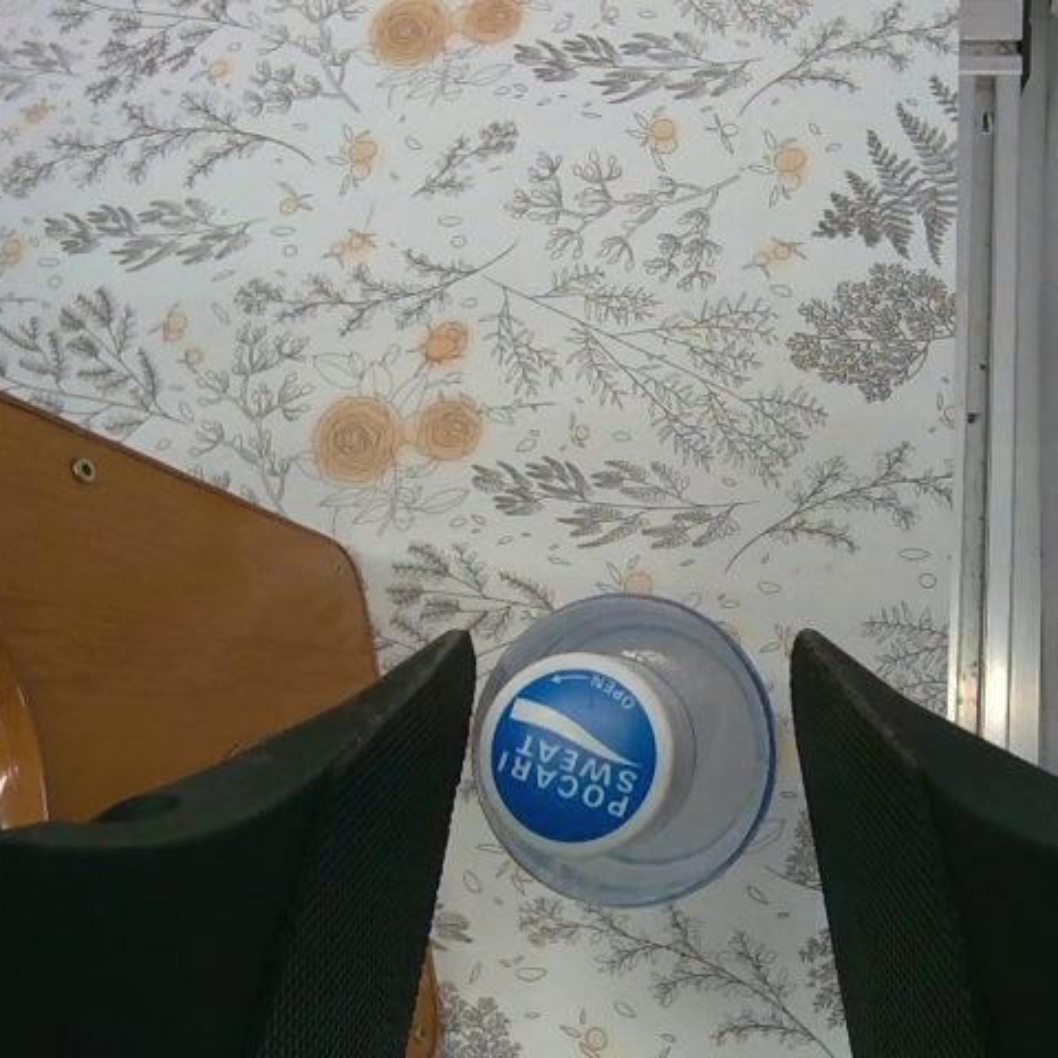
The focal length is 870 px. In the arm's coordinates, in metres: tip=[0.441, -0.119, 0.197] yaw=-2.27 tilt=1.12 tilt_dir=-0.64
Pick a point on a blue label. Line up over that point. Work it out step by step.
Blue label: at (576, 739)
Spot straight below the gripper: (630, 651)
Offset right in the image ~ -0.005 m
Offset up in the image ~ -0.014 m
Image right, in the arm's axes = (cos(yaw), sin(yaw)) = (cos(-2.27), sin(-2.27)) = (-0.644, -0.765)
Image up, in the arm's axes = (-sin(yaw), cos(yaw)) = (0.765, -0.644)
Move = offset right * image right + offset up * image up = -0.005 * (-0.644, -0.765) + (-0.014) * (0.765, -0.644) = (-0.007, 0.013) m
Target = tip + move = (0.441, -0.119) + (-0.007, 0.013) = (0.434, -0.106) m
Length of the move = sqrt((-0.007)**2 + 0.013**2) = 0.015 m
Lined up before the move (within 0.02 m)? 0.015 < 0.02, so yes
